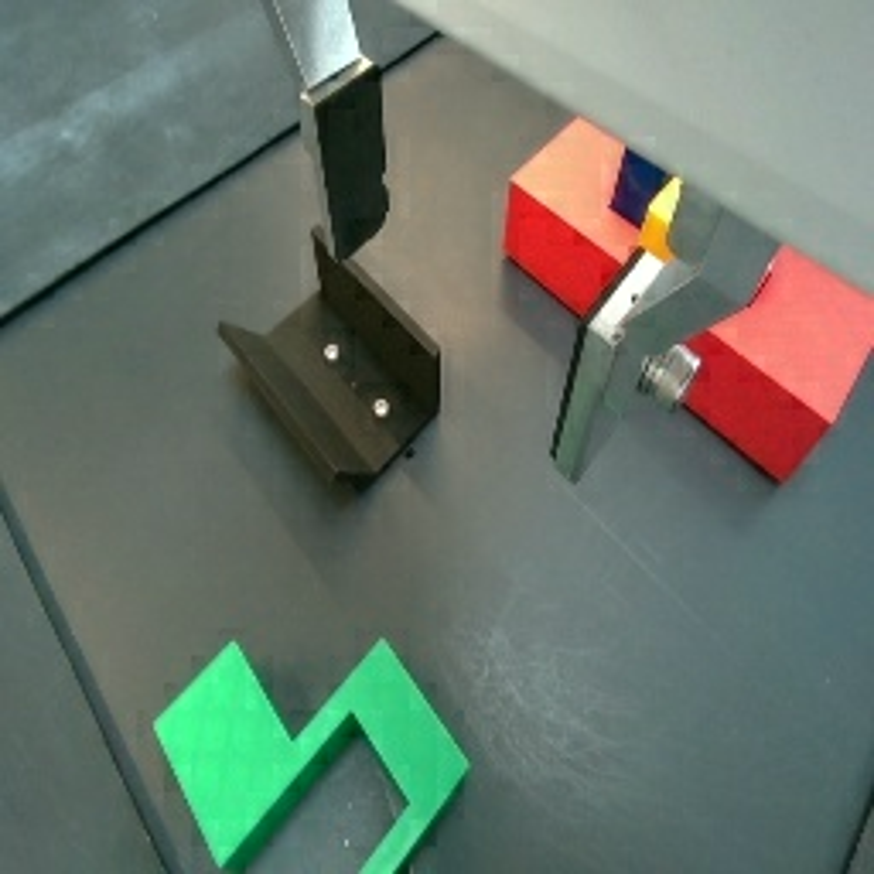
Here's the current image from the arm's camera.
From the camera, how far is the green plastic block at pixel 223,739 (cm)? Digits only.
24.4
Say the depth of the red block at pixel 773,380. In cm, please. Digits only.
30.3
